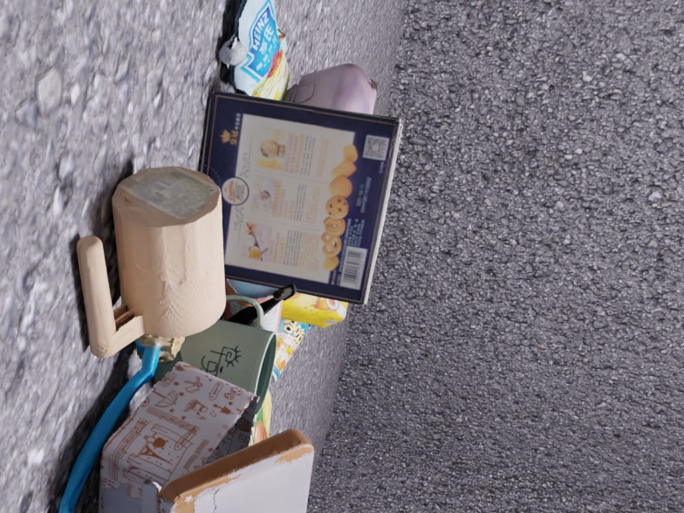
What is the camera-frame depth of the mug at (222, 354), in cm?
78.4
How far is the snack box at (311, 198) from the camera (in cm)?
78.0
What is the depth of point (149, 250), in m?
0.55
